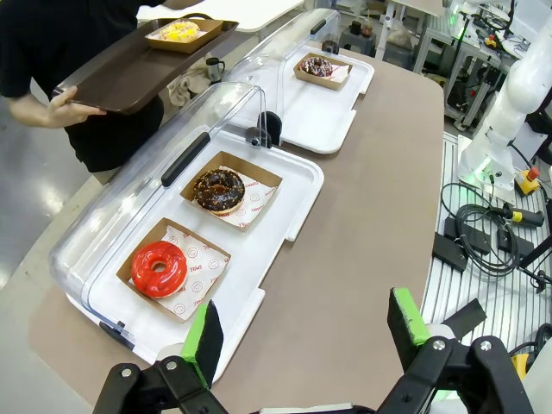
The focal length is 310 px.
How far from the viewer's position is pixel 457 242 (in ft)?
2.729

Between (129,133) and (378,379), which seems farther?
(129,133)

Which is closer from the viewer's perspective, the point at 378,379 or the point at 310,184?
the point at 378,379

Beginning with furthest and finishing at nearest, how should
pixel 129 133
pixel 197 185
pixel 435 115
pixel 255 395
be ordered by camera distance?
1. pixel 435 115
2. pixel 129 133
3. pixel 197 185
4. pixel 255 395

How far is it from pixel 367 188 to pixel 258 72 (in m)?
0.360

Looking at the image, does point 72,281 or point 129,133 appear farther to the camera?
point 129,133

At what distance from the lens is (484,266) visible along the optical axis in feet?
2.556

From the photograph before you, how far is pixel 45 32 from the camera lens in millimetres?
424

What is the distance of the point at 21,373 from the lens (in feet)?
3.061

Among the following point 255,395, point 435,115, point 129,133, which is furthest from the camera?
point 435,115

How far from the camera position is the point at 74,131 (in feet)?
2.149

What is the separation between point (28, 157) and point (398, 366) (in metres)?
2.424

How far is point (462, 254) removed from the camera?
0.813 meters

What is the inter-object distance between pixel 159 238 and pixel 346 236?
35.2 cm

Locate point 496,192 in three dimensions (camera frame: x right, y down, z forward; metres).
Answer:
(0.792, -0.073, 0.889)

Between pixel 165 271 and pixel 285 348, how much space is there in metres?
0.218

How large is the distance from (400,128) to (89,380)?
100.3cm

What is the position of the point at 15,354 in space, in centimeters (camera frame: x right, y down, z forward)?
(-114.6, 63.5, 97.4)

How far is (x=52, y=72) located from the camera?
1.648 ft

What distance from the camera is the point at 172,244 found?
495mm

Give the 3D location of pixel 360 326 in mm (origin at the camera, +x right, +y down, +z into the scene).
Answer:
(152, 188, 486)

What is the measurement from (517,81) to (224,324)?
918 millimetres

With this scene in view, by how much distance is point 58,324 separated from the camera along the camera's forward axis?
17.79 inches
